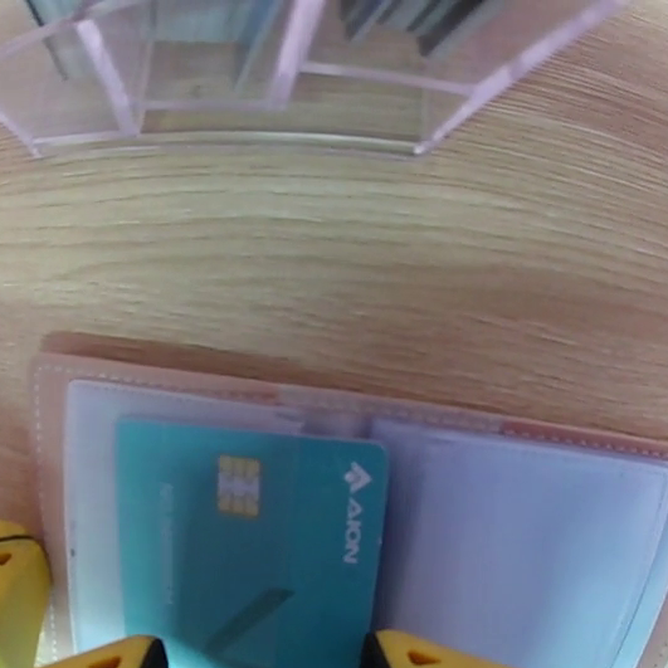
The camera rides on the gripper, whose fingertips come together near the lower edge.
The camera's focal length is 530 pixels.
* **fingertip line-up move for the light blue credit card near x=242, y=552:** Left by 0.2 inches and up by 0.4 inches.
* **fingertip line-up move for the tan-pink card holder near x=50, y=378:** Left by 2.0 inches and up by 1.3 inches.
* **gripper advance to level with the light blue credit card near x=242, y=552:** 0.7 inches.
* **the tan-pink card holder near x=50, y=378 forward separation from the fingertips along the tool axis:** 1.9 inches.
